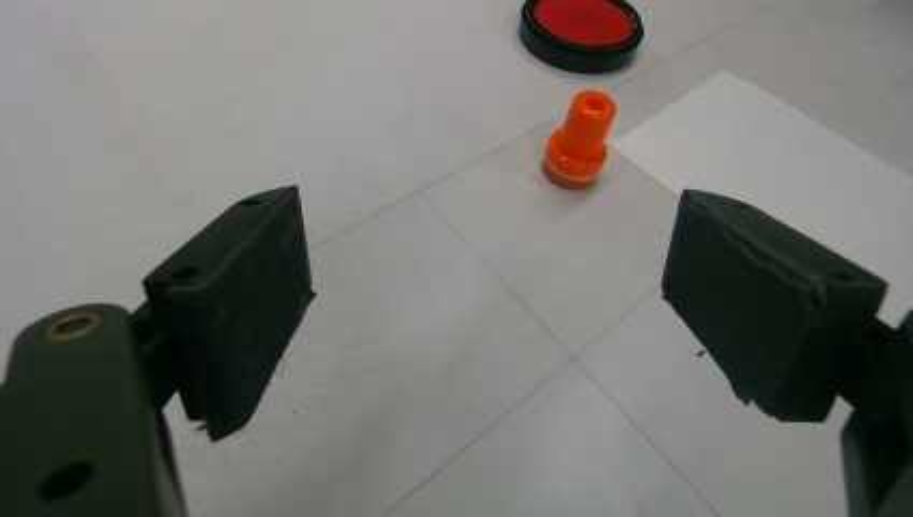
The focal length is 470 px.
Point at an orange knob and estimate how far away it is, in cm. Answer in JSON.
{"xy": [576, 156], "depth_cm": 19.4}
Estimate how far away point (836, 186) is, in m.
0.219
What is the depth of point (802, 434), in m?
0.154
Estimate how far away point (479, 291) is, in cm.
17.3
